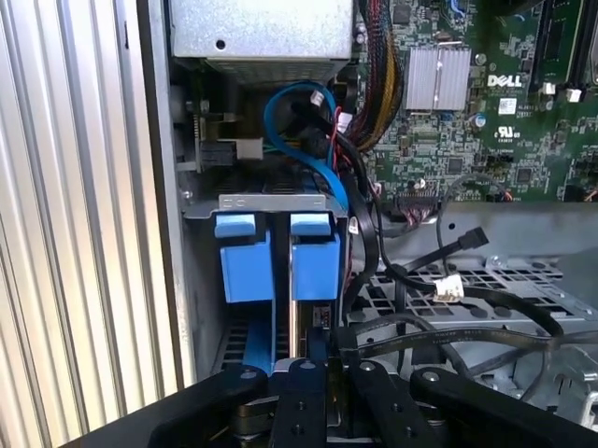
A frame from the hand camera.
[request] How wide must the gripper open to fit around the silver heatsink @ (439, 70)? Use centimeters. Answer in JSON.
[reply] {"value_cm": 4.2}
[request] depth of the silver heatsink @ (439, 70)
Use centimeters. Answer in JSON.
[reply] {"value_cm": 26.0}
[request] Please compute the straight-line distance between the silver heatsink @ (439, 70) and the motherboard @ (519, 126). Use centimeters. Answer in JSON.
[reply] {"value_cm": 8.0}
